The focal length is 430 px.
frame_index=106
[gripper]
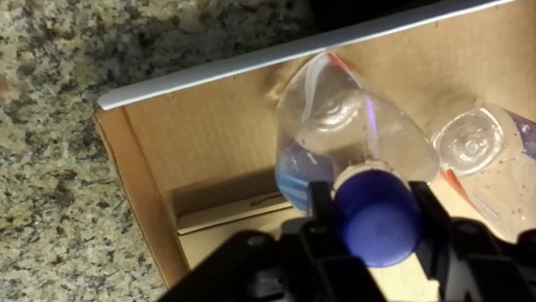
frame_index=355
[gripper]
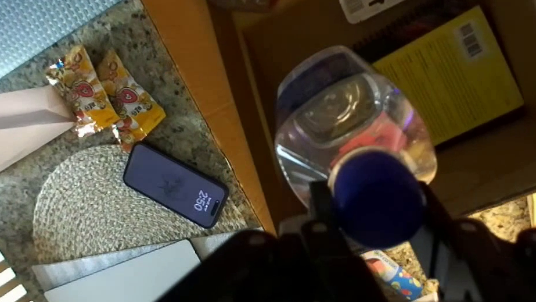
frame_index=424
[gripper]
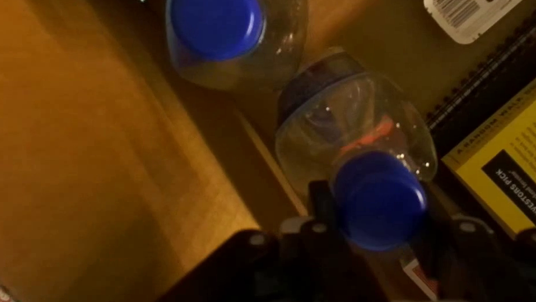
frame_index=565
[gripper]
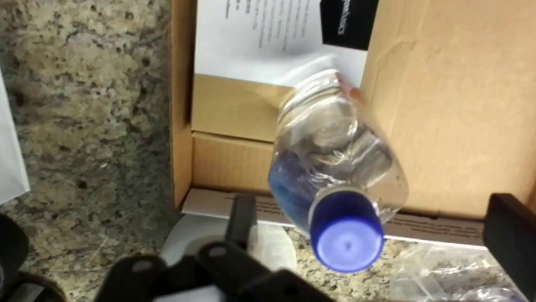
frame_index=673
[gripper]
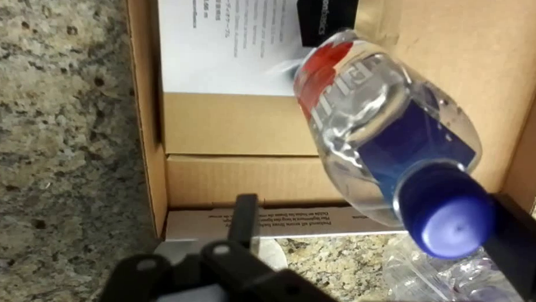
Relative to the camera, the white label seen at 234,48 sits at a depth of 28.5 cm.
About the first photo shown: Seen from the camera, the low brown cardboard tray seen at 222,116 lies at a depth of 31.6 cm.
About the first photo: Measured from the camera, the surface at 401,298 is 36.0 cm away.
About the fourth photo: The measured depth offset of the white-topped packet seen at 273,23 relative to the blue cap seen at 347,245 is 14.4 cm.
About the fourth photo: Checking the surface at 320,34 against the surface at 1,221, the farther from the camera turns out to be the surface at 1,221.
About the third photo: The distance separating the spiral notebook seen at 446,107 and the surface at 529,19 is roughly 8.2 cm.
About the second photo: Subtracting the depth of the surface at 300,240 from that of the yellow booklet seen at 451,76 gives 41.7 cm.
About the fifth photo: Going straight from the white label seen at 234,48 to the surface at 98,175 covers 15.4 cm.
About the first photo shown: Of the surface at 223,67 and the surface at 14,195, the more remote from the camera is the surface at 14,195.
